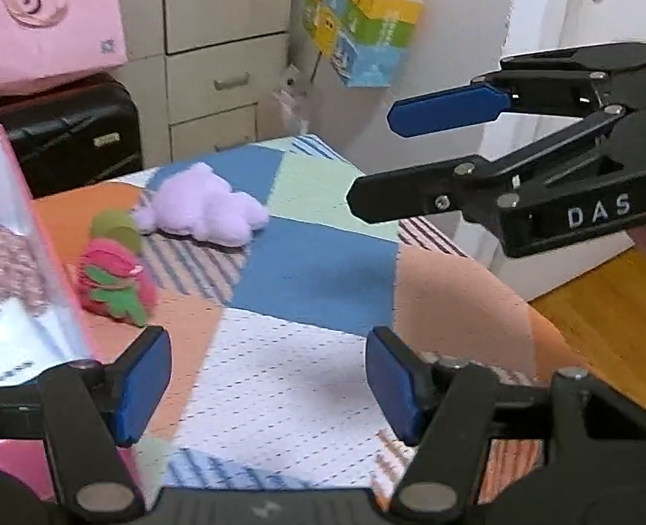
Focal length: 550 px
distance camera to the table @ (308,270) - 17.9 in.
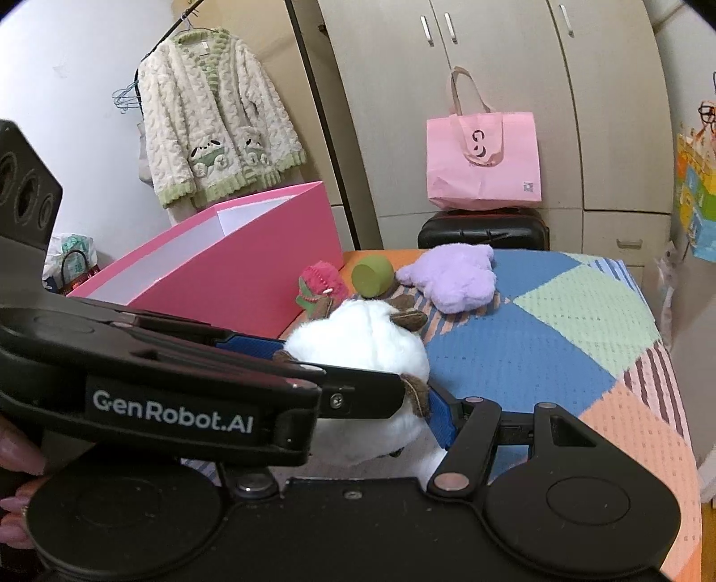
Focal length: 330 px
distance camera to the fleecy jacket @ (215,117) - 35.3 in.
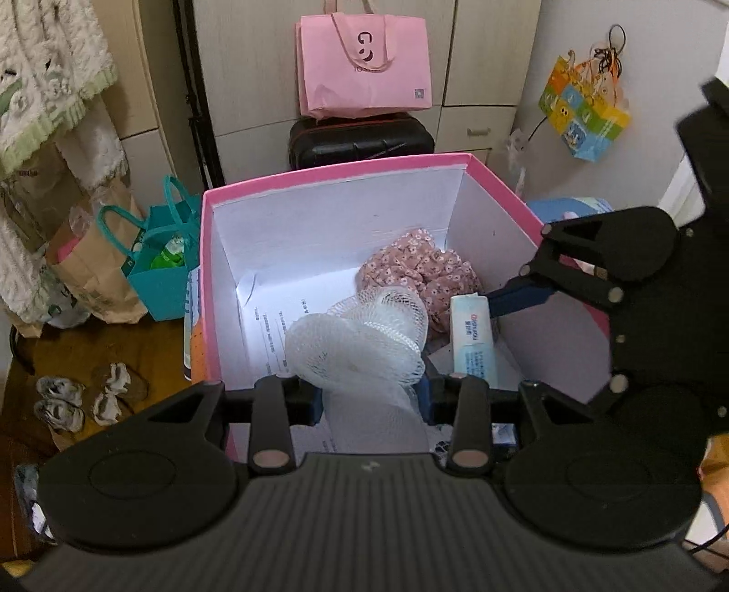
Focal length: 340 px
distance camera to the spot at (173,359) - 36.3 in.
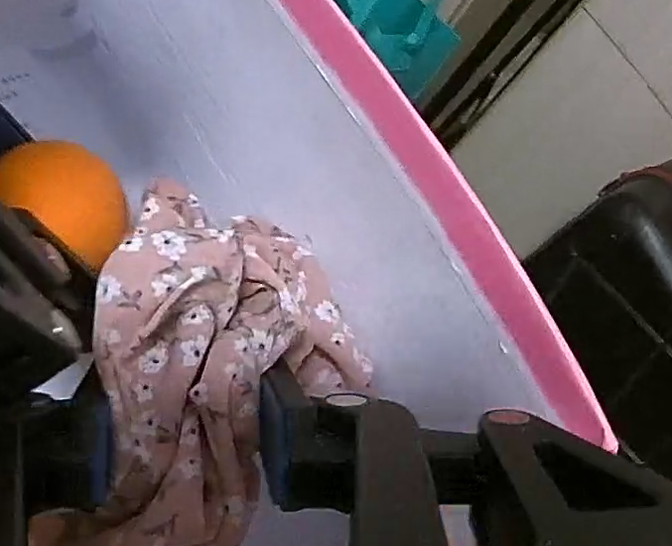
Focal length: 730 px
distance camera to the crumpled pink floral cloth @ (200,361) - 5.0 in.
